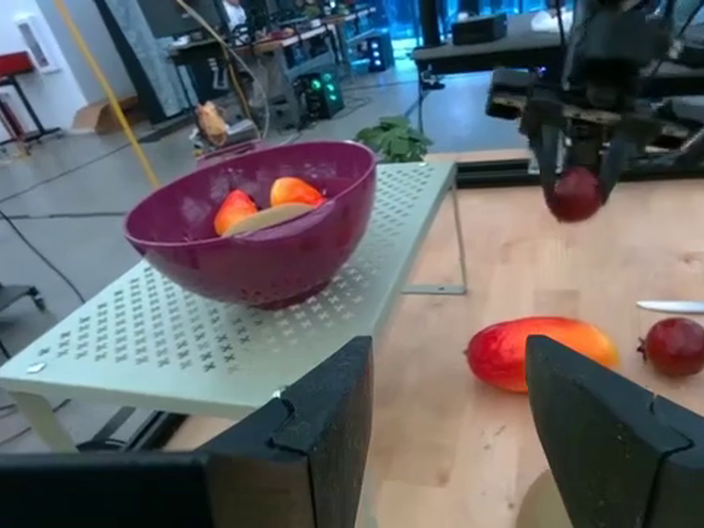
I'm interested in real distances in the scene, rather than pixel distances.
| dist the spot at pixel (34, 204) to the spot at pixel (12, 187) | 847 millimetres |
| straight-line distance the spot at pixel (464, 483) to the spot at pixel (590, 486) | 279 millimetres |
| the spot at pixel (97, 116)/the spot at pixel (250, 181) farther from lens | the spot at pixel (97, 116) |
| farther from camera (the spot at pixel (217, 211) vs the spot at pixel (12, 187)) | the spot at pixel (12, 187) |
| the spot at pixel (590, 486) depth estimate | 72 millimetres |
